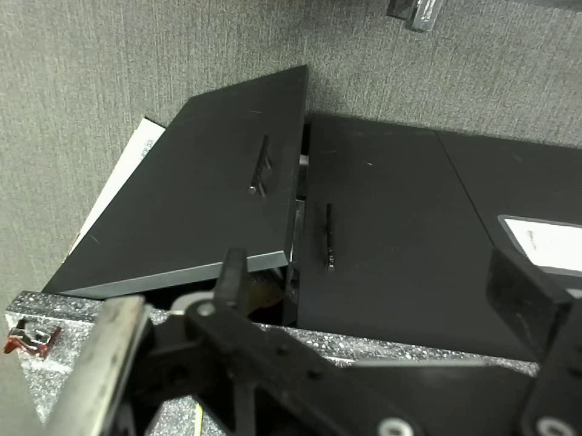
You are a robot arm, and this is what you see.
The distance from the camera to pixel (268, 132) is 0.755 meters.
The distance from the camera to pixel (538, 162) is 1.058 meters.
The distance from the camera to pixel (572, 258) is 0.718 meters.
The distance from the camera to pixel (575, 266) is 0.702 meters.
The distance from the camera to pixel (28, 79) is 1.224 meters.
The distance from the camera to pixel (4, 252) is 1.570 meters.
